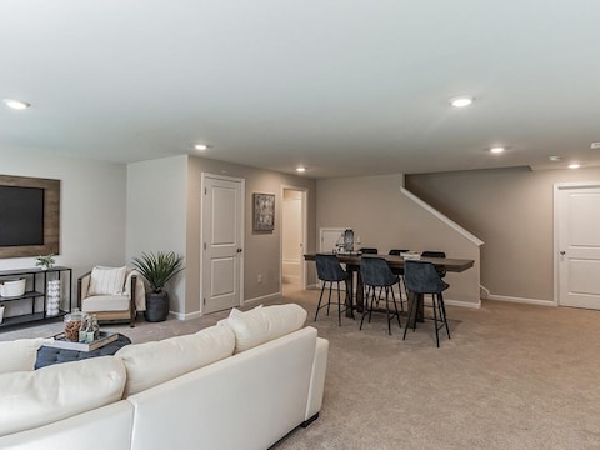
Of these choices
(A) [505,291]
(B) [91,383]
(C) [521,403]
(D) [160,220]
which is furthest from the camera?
(A) [505,291]

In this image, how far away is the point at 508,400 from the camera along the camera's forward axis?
302cm

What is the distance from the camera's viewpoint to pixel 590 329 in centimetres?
513

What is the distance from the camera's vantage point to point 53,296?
4.64 m

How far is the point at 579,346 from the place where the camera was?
4.39 meters

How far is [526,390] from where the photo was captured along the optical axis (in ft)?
10.6

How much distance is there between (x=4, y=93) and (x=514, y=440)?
4030mm

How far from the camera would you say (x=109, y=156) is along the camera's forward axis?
17.0 feet

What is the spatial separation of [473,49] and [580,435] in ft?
7.83

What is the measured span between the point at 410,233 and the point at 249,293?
3.02 meters

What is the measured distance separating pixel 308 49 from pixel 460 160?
4.32 m

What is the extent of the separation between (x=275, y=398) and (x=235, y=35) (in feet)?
6.21

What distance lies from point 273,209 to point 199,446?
5.19 m

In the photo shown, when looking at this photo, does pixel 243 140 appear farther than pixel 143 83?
Yes

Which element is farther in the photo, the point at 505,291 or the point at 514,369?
the point at 505,291

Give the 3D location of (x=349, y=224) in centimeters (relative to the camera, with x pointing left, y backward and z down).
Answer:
(-92, -765, -1)

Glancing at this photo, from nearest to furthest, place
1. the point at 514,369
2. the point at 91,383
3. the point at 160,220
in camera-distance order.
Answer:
1. the point at 91,383
2. the point at 514,369
3. the point at 160,220

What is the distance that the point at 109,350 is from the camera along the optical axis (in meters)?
2.76

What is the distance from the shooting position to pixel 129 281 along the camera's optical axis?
478 centimetres

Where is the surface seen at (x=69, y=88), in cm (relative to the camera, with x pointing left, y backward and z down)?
(156, -252, -92)

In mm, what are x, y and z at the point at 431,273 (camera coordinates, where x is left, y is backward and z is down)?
(-1429, -4453, 528)

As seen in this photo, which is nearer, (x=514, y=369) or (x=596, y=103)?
(x=596, y=103)

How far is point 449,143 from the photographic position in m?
4.49
